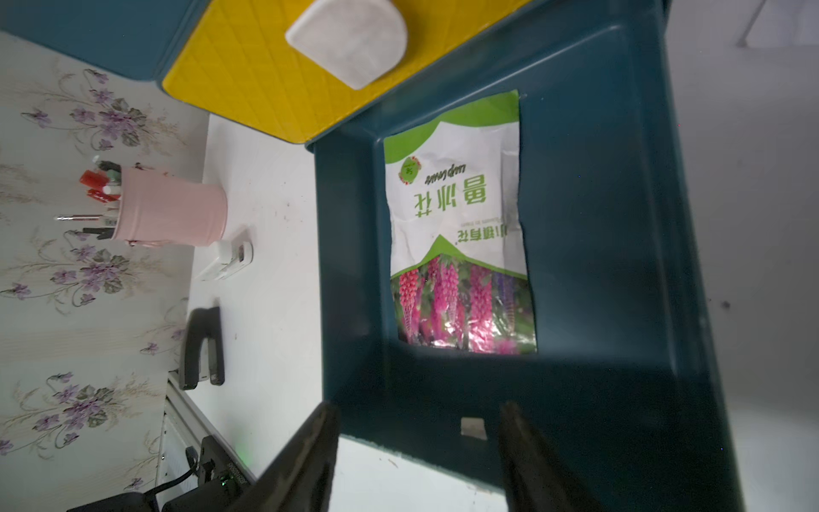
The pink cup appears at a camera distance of 38 centimetres.
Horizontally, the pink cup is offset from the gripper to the left.
